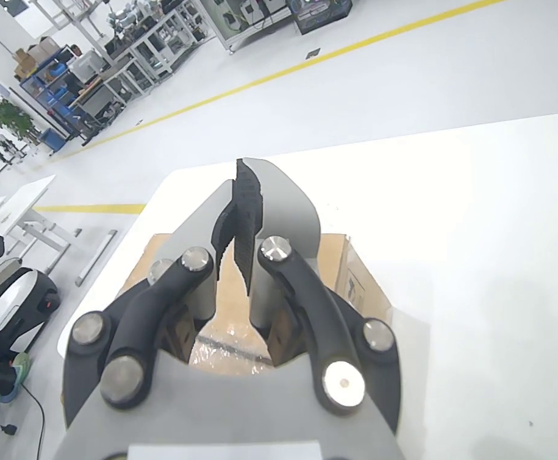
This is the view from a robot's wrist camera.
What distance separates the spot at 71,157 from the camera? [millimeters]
4753
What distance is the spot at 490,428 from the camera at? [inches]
11.6
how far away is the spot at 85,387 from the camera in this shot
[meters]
0.062
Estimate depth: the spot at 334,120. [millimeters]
1678
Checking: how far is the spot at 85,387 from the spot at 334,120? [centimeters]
178.0
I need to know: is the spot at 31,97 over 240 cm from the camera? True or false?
true
